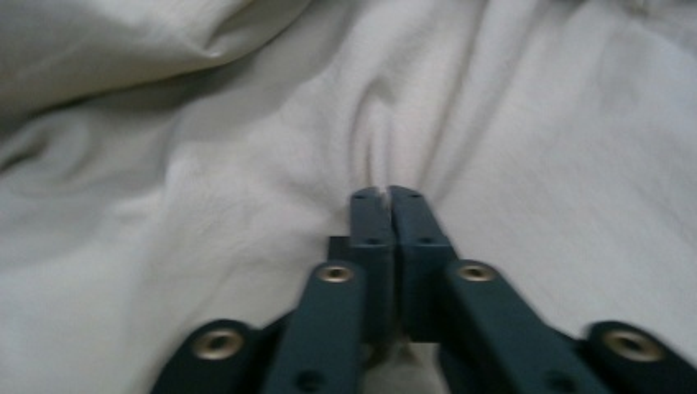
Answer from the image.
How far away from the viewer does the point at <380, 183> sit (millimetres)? 112 millimetres
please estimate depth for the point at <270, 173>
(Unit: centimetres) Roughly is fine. 12 centimetres
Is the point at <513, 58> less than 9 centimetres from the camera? no
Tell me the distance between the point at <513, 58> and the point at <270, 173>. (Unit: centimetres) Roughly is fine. 11 centimetres
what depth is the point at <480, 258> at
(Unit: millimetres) 97 millimetres
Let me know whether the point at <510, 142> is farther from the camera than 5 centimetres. yes
